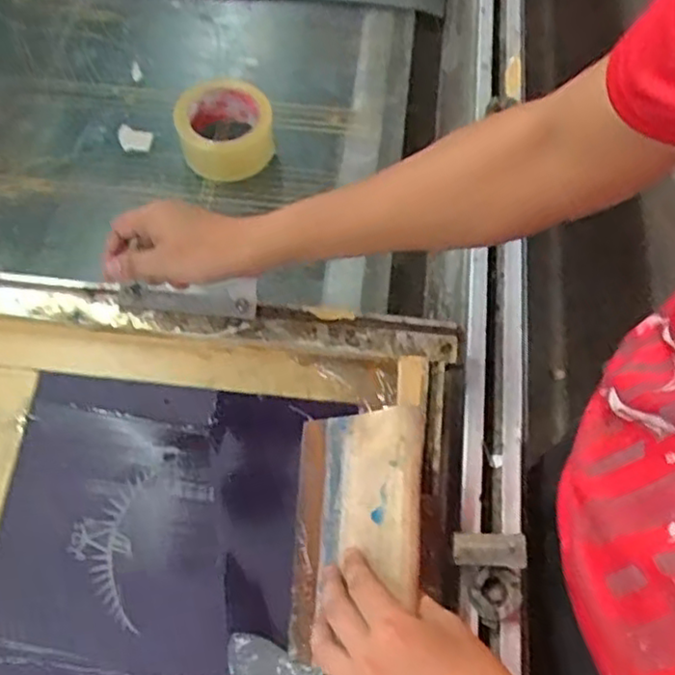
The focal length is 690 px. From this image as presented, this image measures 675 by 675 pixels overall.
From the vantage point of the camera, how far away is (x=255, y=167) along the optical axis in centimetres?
73.8

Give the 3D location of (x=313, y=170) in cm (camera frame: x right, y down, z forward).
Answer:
(-2.6, -18.4, 75.8)

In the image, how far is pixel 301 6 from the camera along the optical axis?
0.870m

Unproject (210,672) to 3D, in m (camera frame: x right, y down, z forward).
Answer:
(-0.095, 0.252, 0.519)

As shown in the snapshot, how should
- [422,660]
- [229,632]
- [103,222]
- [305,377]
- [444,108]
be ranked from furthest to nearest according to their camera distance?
[444,108], [103,222], [305,377], [229,632], [422,660]

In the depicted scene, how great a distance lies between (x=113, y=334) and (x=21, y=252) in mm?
215

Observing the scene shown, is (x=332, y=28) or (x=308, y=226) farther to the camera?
(x=332, y=28)

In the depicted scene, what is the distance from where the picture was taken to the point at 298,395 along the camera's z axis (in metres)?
0.601

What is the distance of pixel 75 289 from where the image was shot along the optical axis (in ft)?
1.940

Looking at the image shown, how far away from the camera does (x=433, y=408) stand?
584 millimetres

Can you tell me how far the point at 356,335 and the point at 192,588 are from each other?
0.244 metres

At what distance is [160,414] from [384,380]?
0.635 ft

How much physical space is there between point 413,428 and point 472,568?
128 millimetres

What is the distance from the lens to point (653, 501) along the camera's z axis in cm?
33.9

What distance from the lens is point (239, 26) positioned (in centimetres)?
83.1

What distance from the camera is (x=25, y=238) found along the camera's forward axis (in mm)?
724

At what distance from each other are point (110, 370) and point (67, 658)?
8.88 inches

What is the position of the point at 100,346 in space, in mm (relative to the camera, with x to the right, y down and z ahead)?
(-204, 8, 596)

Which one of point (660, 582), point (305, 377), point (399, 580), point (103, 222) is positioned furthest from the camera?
point (103, 222)

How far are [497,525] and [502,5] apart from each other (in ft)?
2.038

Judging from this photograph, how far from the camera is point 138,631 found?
0.530m

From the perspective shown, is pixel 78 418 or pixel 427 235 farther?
pixel 78 418
